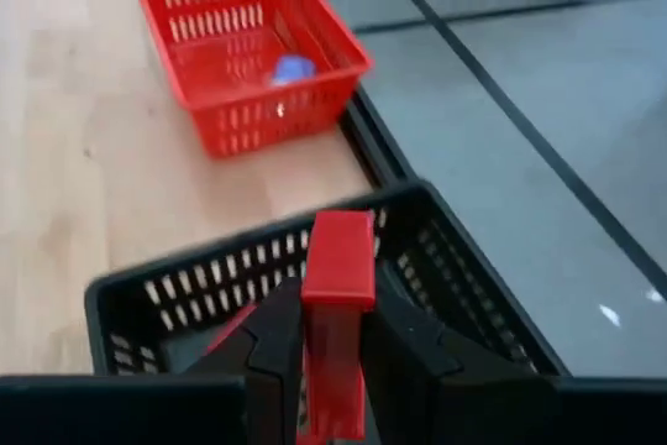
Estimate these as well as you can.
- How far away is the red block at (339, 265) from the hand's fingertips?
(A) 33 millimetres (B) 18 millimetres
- B
